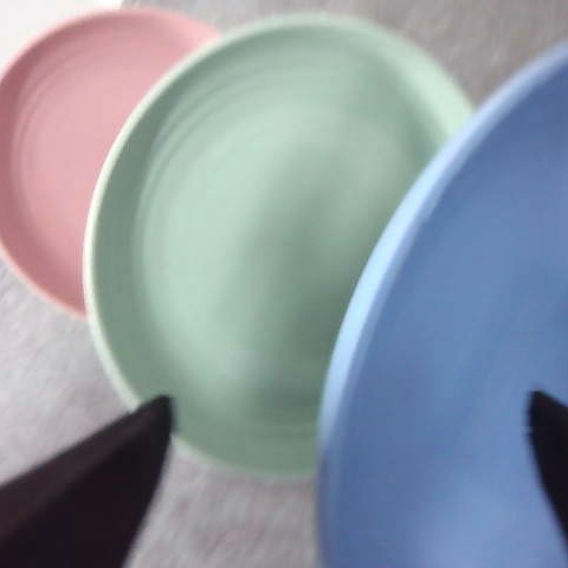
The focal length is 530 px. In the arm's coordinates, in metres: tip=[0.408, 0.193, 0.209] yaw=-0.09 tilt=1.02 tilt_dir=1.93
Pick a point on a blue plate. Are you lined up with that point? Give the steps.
Blue plate: pixel (529, 285)
Going straight down, the gripper lands at: (365, 415)
Error right in the picture ≈ 0.034 m
Error up in the picture ≈ 0.041 m
Picture right, in the arm's axes = (cos(yaw), sin(yaw)) = (cos(-0.09), sin(-0.09)) = (0.996, -0.090)
Picture up, in the arm's axes = (-sin(yaw), cos(yaw)) = (0.090, 0.996)
Move = error right × picture right + error up × picture up = 0.034 × (0.996, -0.090) + 0.041 × (0.090, 0.996) = (0.038, 0.038) m
New position = tip + move = (0.408, 0.193) + (0.038, 0.038) = (0.446, 0.231) m
Length of the move = √(0.038² + 0.038²) = 0.054 m
Lined up (within 0.02 m)? 0.054 ≥ 0.02, so no
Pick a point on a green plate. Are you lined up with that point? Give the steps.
Green plate: pixel (246, 262)
Going straight down, the gripper lands at: (365, 415)
Error right in the picture ≈ -0.082 m
Error up in the picture ≈ 0.087 m
Picture right, in the arm's axes = (cos(yaw), sin(yaw)) = (cos(-0.09), sin(-0.09)) = (0.996, -0.090)
Picture up, in the arm's axes = (-sin(yaw), cos(yaw)) = (0.090, 0.996)
Move = error right × picture right + error up × picture up = -0.082 × (0.996, -0.090) + 0.087 × (0.090, 0.996) = (-0.074, 0.094) m
New position = tip + move = (0.408, 0.193) + (-0.074, 0.094) = (0.334, 0.287) m
Length of the move = √((-0.074)² + 0.094²) = 0.120 m
Lined up (within 0.02 m)? 0.120 ≥ 0.02, so no
